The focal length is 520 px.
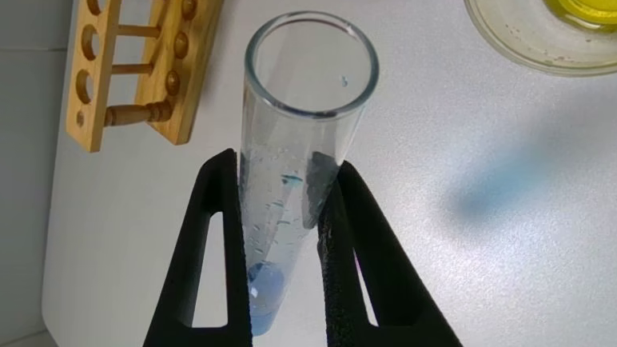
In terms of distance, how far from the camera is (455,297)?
0.278m

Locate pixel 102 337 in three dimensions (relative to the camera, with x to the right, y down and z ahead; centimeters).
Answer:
(-23.7, 18.9, 56.3)

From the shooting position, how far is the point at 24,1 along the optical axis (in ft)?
1.538

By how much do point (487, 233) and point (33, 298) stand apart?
62.4 cm

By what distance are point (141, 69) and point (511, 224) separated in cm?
28.4

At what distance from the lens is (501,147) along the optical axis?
0.835 feet

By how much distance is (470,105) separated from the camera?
261mm

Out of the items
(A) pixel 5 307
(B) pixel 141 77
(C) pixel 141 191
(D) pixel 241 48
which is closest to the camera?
(D) pixel 241 48

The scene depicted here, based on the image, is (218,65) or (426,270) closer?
(426,270)

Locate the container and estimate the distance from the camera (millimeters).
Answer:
(496, 21), 219 millimeters

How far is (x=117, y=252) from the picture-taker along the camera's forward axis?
1.668ft

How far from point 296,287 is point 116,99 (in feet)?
0.839

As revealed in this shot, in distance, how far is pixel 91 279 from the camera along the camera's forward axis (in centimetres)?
56.1

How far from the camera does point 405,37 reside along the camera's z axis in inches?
10.94

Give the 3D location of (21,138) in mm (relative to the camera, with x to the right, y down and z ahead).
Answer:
(-320, -39, 537)

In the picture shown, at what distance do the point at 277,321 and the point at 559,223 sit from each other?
19.8cm

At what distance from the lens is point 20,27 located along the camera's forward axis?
0.478 metres

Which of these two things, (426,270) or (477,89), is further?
(426,270)
